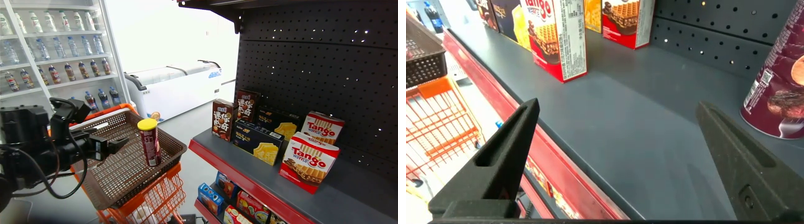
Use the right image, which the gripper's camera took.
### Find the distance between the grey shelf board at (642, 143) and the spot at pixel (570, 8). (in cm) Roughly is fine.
19cm

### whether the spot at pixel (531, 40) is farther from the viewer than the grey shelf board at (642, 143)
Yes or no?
yes

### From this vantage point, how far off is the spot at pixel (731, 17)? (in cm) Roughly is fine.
30cm

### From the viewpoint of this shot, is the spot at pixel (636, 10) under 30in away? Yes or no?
yes

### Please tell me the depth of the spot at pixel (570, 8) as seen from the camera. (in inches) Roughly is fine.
10in

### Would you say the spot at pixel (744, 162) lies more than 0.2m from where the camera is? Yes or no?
no

